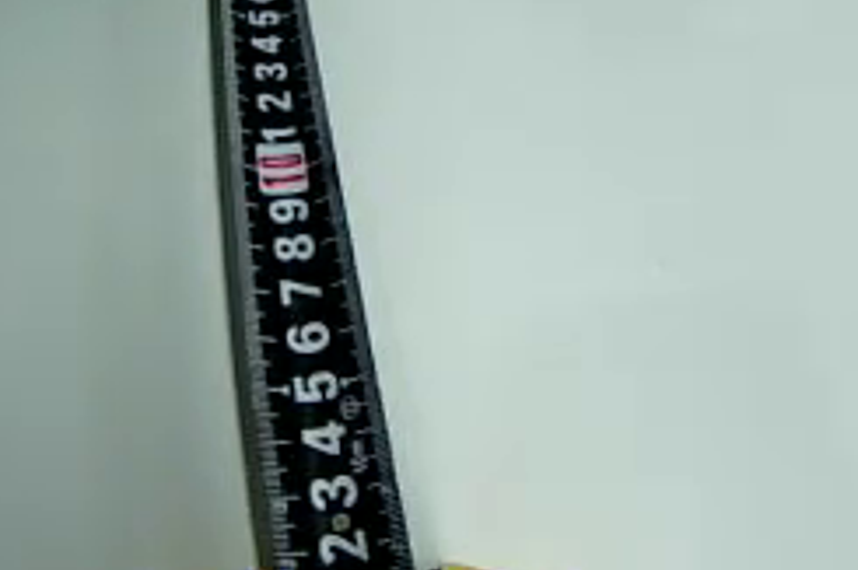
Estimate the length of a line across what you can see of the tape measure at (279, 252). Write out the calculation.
True size ≈ 2.5 cm
Edges: (229, 262), (349, 239)
Size in pixels = √((349 - 229)² + (262 - 239)²) = 122 px
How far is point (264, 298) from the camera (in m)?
0.14
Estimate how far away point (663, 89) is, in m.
0.19
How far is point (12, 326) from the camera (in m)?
0.15
